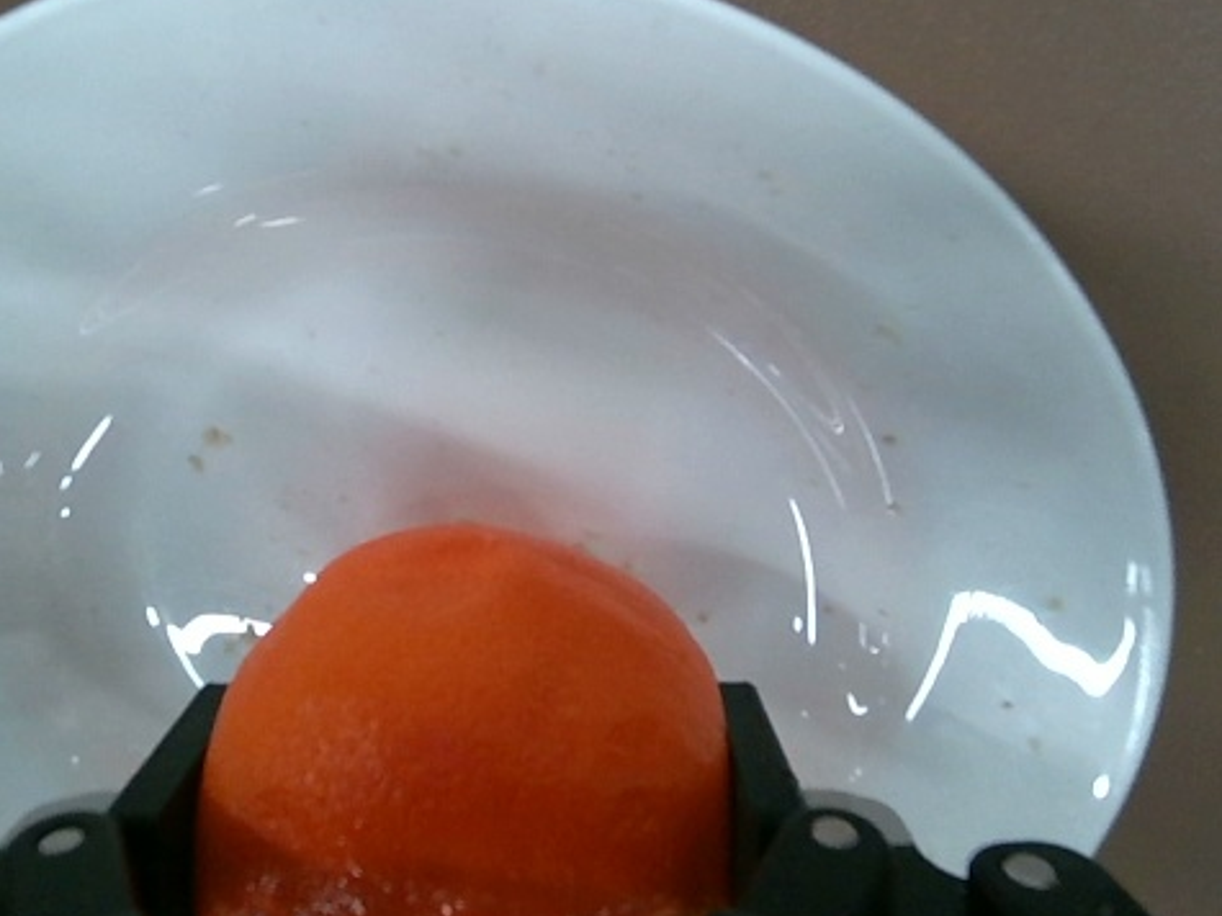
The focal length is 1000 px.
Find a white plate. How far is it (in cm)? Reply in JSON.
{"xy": [261, 256], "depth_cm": 15.4}
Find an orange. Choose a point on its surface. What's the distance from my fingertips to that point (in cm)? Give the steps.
Where the fingertips would meet: pixel (478, 722), depth ≈ 16.4 cm
Orange: pixel (466, 752), depth ≈ 11.7 cm
Ahead = object depth - fingertip depth = 11.7 - 16.4 = -4.7 cm
Right of the fingertips ≈ 0.2 cm
Down from the fingertips ≈ -1.4 cm
Total distance = sqrt(ahead^2 + right^2 + down^2) = sqrt((-4.7)^2 + 0.2^2 + (-1.4)^2) = 4.9 cm
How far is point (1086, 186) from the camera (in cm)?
15.0
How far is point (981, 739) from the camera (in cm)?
17.0
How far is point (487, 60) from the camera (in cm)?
12.7
